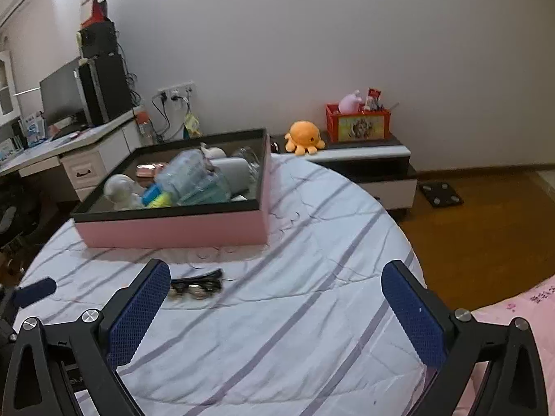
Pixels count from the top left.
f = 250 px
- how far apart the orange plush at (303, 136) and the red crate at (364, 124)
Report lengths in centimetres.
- roughly 34.0 cm
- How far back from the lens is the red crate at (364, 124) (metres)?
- Around 1.212 m.
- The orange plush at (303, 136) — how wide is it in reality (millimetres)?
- Around 162 mm, I'd say.
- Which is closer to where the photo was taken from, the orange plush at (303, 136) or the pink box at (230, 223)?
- The pink box, by the look of it.
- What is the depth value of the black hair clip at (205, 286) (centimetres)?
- The camera is 22.5 cm from the black hair clip at (205, 286).
